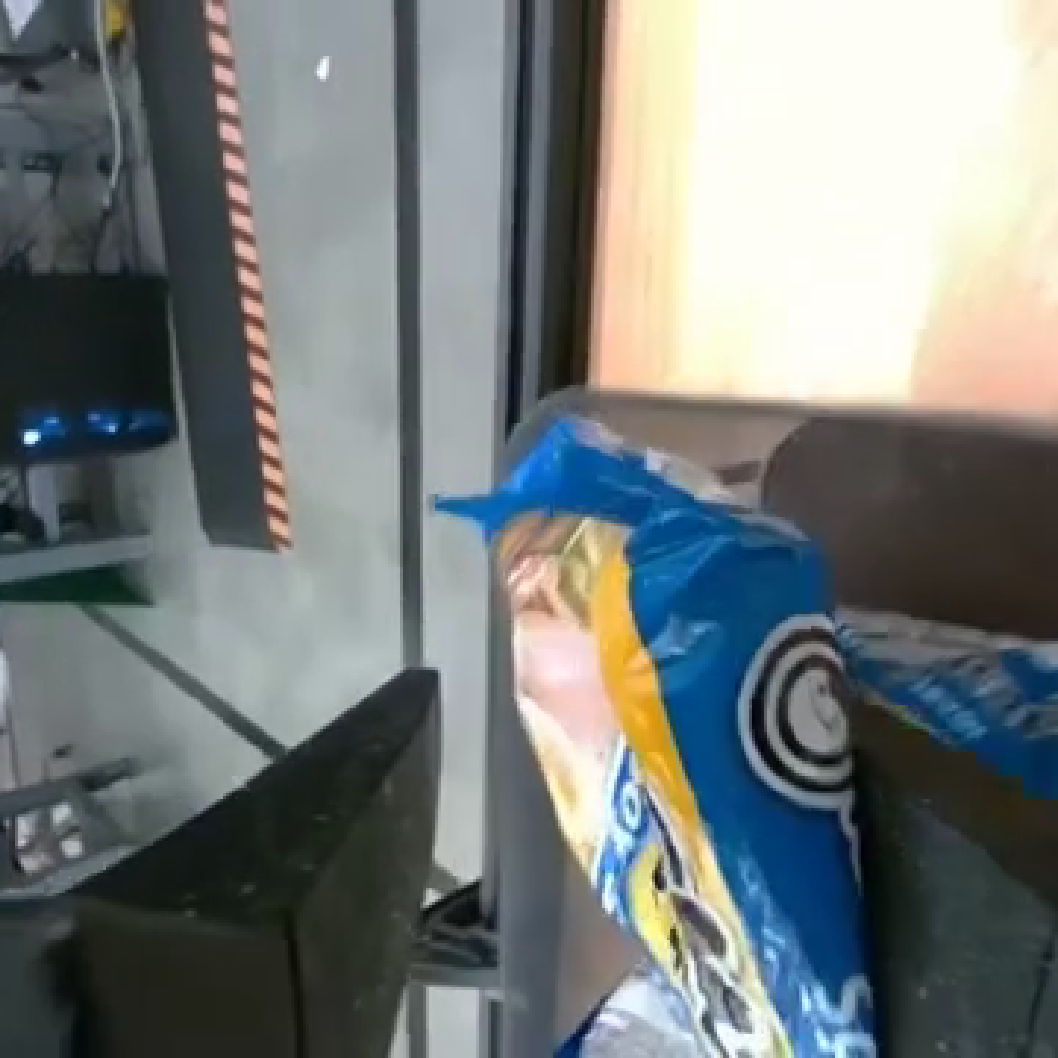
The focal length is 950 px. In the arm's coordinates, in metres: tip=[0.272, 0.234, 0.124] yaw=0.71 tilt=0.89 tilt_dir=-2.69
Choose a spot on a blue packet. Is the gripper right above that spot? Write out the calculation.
Blue packet: pixel (697, 747)
Going straight down, the gripper lands at: (1053, 574)
Offset right in the image: about 0.021 m (as if seen from straight overhead; perspective puts the point's pixel left of the landing spot)
Offset up in the image: about 0.003 m
Image right, in the arm's axes = (cos(yaw), sin(yaw)) = (cos(0.71), sin(0.71)) = (0.758, 0.652)
Image up, in the arm's axes = (-sin(yaw), cos(yaw)) = (-0.652, 0.758)
Move = offset right * image right + offset up * image up = 0.021 * (0.758, 0.652) + 0.003 * (-0.652, 0.758) = (0.014, 0.016) m
Target = tip + move = (0.272, 0.234) + (0.014, 0.016) = (0.286, 0.250) m
Distance to move = sqrt(0.014^2 + 0.016^2) = 0.021 m
Lined up (within 0.02 m)? 0.021 >= 0.02, so no
